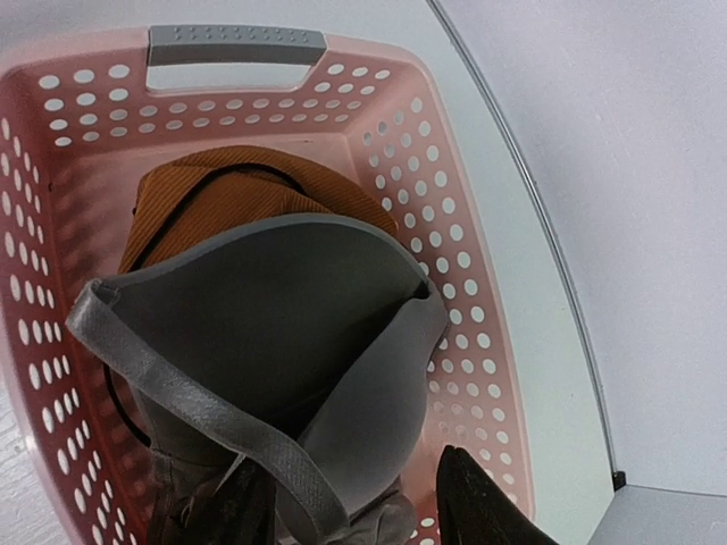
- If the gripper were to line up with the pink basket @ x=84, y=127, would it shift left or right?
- Left
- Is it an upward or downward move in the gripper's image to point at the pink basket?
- Up
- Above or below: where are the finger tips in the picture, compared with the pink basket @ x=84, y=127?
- Below
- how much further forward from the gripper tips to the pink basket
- About 9.5 cm
